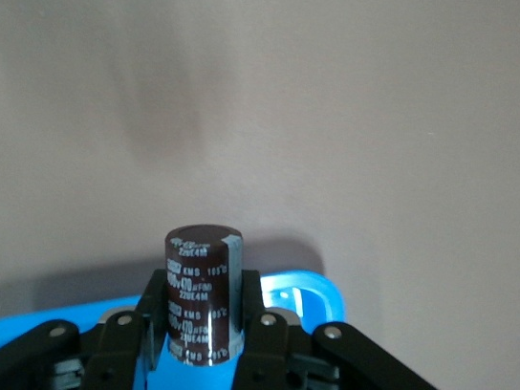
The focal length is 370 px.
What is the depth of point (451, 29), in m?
0.25
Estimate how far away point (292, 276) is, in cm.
25.1
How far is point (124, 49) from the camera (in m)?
0.23
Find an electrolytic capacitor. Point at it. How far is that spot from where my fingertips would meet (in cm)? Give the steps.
Where the fingertips would meet: pixel (205, 304), depth ≈ 16.4 cm
Electrolytic capacitor: pixel (204, 298), depth ≈ 13.0 cm
Ahead = object depth - fingertip depth = 13.0 - 16.4 = -3.4 cm
Right of the fingertips ≈ 0.2 cm
Down from the fingertips ≈ -1.5 cm
Straight-line distance = √(ahead² + right² + down²) = √((-3.4)² + 0.2² + (-1.5)²) = 3.7 cm
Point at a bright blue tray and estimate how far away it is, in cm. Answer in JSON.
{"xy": [302, 296], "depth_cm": 28.8}
